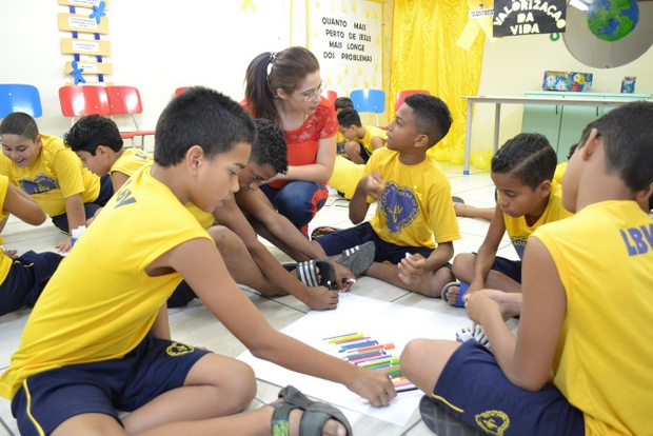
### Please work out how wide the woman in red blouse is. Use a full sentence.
The real-world width of the woman in red blouse is close to 0.4 m.

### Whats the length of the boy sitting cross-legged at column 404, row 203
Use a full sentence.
Lengthwise, the boy sitting cross-legged at column 404, row 203 comes in at around 0.7 m.

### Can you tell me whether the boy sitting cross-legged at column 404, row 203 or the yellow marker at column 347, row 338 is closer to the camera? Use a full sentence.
When the boy sitting cross-legged at column 404, row 203 and the yellow marker at column 347, row 338 are compared by distance to the camera, the closer is the yellow marker.

